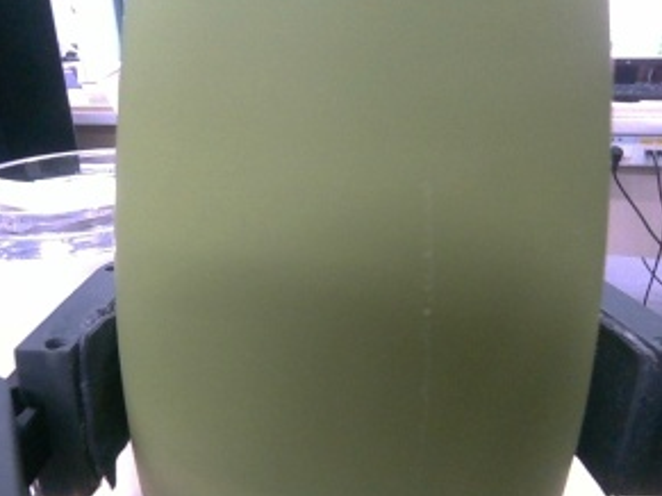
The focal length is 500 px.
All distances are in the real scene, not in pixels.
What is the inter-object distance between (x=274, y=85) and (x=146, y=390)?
4.2cm

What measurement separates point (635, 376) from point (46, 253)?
0.542 feet

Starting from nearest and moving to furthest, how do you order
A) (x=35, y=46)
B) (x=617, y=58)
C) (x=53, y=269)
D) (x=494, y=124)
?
(x=494, y=124), (x=53, y=269), (x=35, y=46), (x=617, y=58)

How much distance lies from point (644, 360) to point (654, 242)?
5.248 ft

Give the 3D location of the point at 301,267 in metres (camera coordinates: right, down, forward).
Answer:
(-0.003, 0.002, 0.051)

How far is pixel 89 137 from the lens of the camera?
170.4cm

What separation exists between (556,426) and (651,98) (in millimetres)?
1655

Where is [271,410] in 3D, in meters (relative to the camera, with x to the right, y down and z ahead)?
(-0.007, 0.019, 0.056)

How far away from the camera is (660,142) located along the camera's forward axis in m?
1.317

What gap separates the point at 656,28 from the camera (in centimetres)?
151.3

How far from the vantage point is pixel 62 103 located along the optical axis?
1.228m

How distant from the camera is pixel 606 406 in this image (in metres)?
0.077

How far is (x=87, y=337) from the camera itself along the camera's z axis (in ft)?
0.222

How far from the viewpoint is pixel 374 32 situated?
0.047 m

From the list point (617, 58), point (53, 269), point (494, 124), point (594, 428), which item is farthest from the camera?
point (617, 58)

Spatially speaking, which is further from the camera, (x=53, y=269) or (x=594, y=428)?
(x=53, y=269)

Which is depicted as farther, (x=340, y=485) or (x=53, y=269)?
(x=53, y=269)

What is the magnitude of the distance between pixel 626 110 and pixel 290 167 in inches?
61.15

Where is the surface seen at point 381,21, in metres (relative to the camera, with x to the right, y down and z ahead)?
(0.005, -0.021, 0.047)

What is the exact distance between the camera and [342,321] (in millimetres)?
53

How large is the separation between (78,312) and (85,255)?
0.099 metres

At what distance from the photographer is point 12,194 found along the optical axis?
0.176 meters

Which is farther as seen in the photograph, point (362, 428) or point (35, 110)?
point (35, 110)
